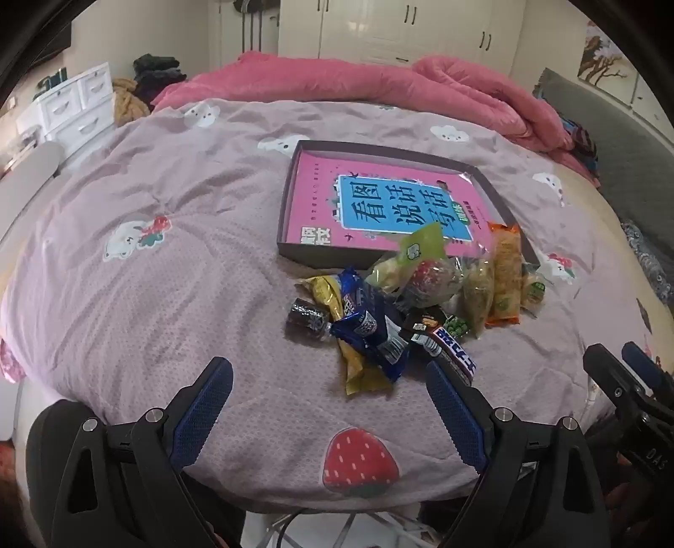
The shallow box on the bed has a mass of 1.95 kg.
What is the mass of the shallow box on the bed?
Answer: The shallow box has a mass of 1.95 kg.
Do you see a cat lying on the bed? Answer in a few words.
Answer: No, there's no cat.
Where along the depth axis is the point at (x=275, y=271), counting from the camera?
Answer: ~22.0 centimeters.
camera to the bed at pixel (x=147, y=295) distance pls
Answer: ~20.2 centimeters.
How far back from the lens is the point at (x=447, y=471)?
Answer: ~15.4 centimeters.
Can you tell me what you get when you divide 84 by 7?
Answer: Dividing 84 by 7 gives 12.
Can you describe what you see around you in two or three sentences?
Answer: I'm looking over a bed with a pale patterned cover and a bunched-up pink blanket at the far end. A shallow box with a pink item inside sits on the bed, with a group of wrapped packets in front of it. White drawers, white cupboards and some piled clothes are in the background.
Checking: how far is the point at (x=422, y=129) from my camera right now?
Answer: ~46.1 centimeters.
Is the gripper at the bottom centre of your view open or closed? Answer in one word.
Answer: Open
